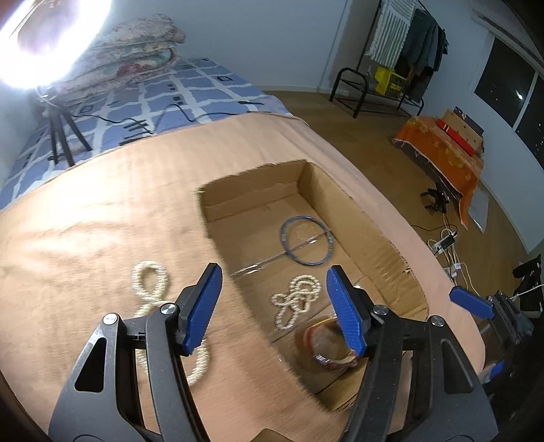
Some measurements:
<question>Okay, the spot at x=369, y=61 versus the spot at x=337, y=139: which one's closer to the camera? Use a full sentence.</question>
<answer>Measured from the camera, the closer of the spot at x=369, y=61 and the spot at x=337, y=139 is the spot at x=337, y=139.</answer>
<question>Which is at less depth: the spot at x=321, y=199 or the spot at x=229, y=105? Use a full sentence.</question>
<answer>Of the spot at x=229, y=105 and the spot at x=321, y=199, the one nearer the lens is the spot at x=321, y=199.</answer>
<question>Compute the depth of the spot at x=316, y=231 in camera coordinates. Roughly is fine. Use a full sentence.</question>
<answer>The distance between the lens and the spot at x=316, y=231 is 282 millimetres.</answer>
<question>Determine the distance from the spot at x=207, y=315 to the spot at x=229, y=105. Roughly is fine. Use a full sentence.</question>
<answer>The distance separating the spot at x=207, y=315 and the spot at x=229, y=105 is roughly 580 millimetres.</answer>
